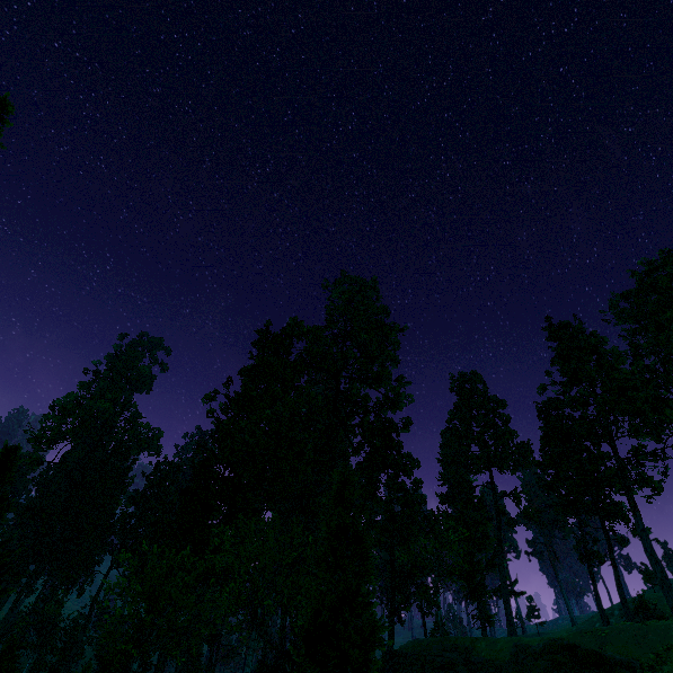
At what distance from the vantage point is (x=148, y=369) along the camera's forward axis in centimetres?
7344

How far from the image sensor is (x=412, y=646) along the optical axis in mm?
39058

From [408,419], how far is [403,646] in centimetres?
2448

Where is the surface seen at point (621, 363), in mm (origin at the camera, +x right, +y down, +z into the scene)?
(31701, 3063, 40669)

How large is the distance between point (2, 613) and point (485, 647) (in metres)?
100.0

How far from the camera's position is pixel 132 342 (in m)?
75.7

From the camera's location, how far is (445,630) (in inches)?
2470

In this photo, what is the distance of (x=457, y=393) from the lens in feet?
165

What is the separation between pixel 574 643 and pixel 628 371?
89.7ft

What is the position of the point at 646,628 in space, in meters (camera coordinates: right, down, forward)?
(20.86, 19.72, 25.04)

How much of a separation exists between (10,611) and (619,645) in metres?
62.2

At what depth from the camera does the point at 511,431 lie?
1776 inches

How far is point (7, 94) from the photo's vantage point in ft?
47.4

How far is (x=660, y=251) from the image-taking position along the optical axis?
142 feet

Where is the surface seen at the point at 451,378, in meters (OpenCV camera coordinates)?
(16.95, 6.25, 53.84)

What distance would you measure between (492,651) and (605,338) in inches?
1321

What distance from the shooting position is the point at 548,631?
69.9 meters

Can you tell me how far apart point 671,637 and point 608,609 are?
32.5 meters
